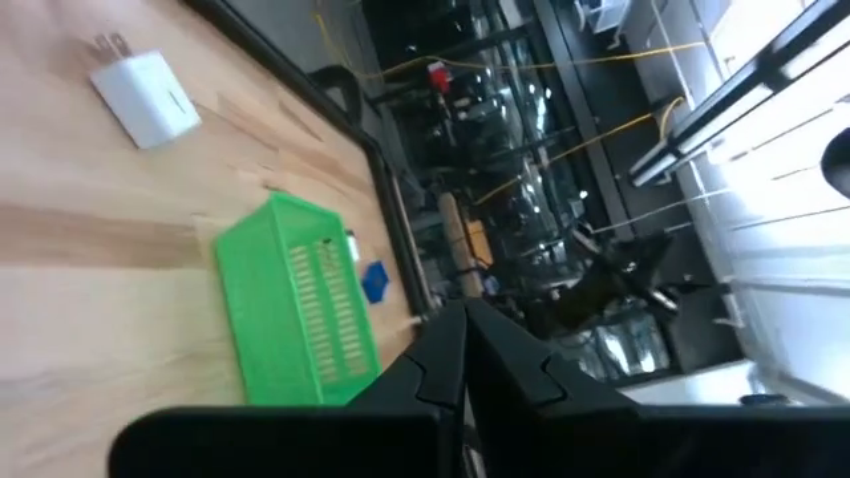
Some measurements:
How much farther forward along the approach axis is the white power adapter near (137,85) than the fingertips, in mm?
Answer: Close to 153 mm.
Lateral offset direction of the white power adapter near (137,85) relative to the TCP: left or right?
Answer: From what I can see, left.
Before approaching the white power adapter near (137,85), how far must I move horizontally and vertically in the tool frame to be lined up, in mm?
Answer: The sideways and vertical offset from the gripper's axis to the white power adapter near (137,85) is 171 mm left and 57 mm up.
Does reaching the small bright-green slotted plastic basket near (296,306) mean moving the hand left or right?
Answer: That's left.
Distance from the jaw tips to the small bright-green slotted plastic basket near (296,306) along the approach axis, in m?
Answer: 0.138 m more.
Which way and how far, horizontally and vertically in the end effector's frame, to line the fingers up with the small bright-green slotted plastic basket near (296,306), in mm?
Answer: The gripper should go 91 mm left and 71 mm down.
